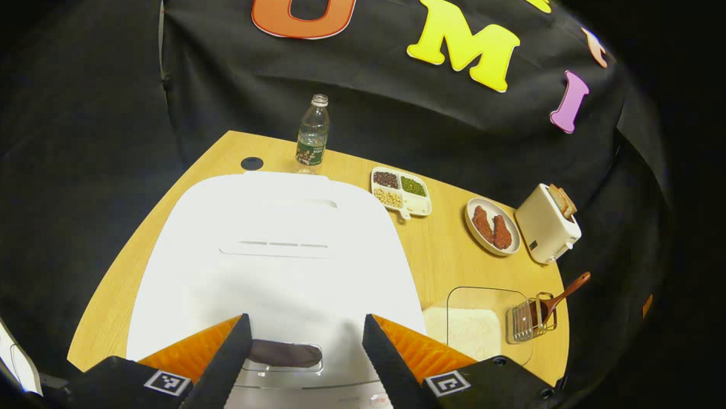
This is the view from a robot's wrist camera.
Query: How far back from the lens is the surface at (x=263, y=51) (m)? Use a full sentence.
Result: Looking through the camera, the surface at (x=263, y=51) is about 0.503 metres away.
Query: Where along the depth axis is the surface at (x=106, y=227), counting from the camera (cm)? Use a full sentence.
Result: Looking through the camera, the surface at (x=106, y=227) is about 42.0 centimetres away.
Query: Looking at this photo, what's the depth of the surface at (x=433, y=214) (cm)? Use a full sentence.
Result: Relative to the camera, the surface at (x=433, y=214) sits at a depth of 55.3 centimetres.
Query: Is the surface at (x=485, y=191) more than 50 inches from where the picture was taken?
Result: no
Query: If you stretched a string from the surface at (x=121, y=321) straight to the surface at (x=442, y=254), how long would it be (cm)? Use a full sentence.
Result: The actual distance between the surface at (x=121, y=321) and the surface at (x=442, y=254) is close to 57.5 centimetres.
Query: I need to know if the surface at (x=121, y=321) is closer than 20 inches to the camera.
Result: yes
